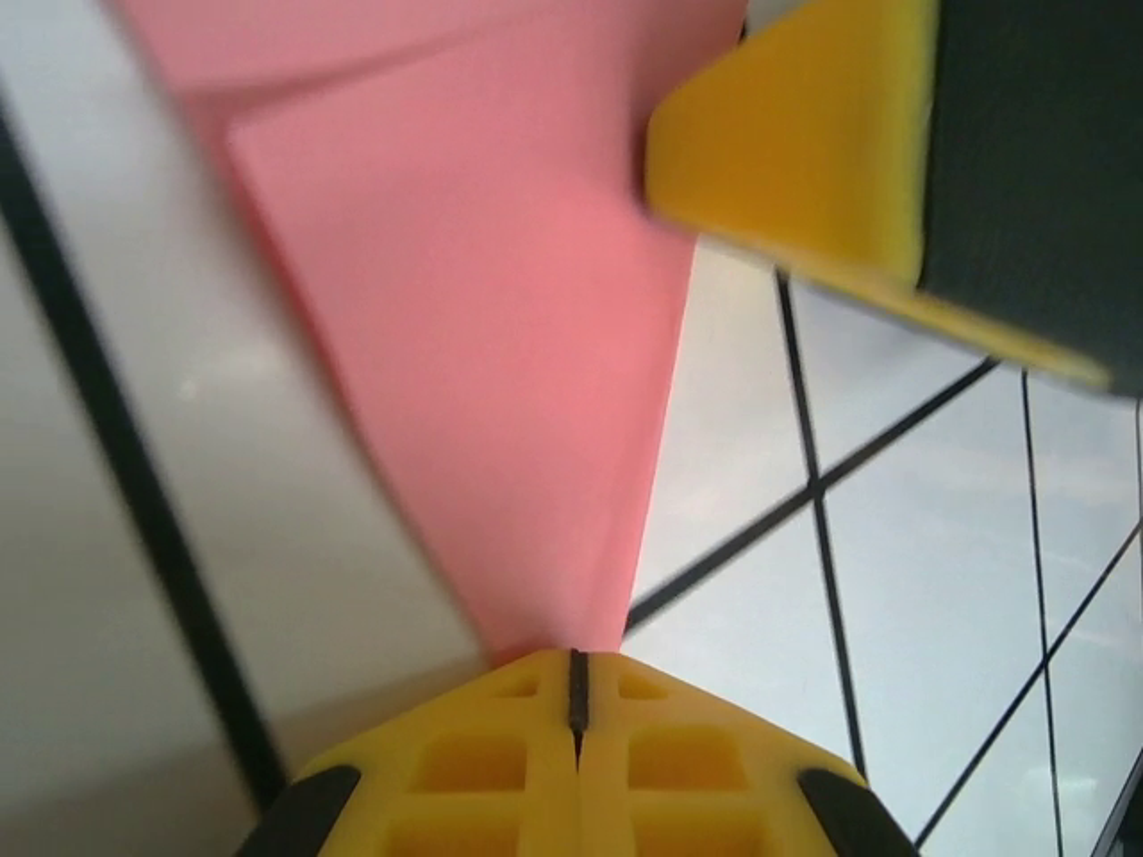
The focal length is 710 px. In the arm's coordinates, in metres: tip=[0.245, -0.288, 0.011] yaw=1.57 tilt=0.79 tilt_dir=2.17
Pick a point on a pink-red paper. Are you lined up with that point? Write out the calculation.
Pink-red paper: at (438, 197)
Going straight down, the gripper lands at: (561, 681)
Gap right in the image ~ -0.018 m
Gap up in the image ~ 0.062 m
Image right, in the arm's axes = (cos(yaw), sin(yaw)) = (cos(1.57), sin(1.57)) = (0.001, 1.000)
Image up, in the arm's axes = (-sin(yaw), cos(yaw)) = (-1.000, 0.001)
Move = gap right * image right + gap up * image up = -0.018 * (0.001, 1.000) + 0.062 * (-1.000, 0.001) = (-0.062, -0.018) m
Goal = tip + move = (0.245, -0.288) + (-0.062, -0.018) = (0.183, -0.306) m
Distance to move = sqrt((-0.062)**2 + (-0.018)**2) = 0.065 m
Lined up (within 0.02 m)? 0.065 >= 0.02, so no
